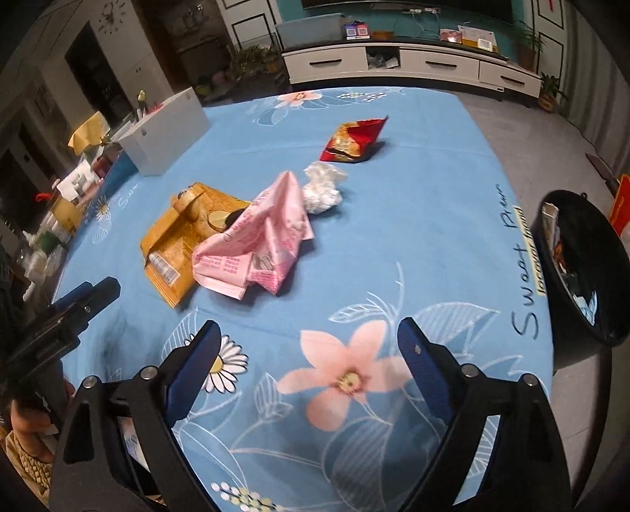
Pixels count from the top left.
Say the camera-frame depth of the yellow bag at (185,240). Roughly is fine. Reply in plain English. It's 217 mm away.
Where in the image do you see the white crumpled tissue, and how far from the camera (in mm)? (321,189), 228 mm
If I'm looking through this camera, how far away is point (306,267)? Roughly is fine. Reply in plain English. Its depth is about 214 mm.
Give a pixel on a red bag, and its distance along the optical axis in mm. (354,140), 268 mm
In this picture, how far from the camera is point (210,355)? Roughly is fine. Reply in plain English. Its depth is about 96 mm.
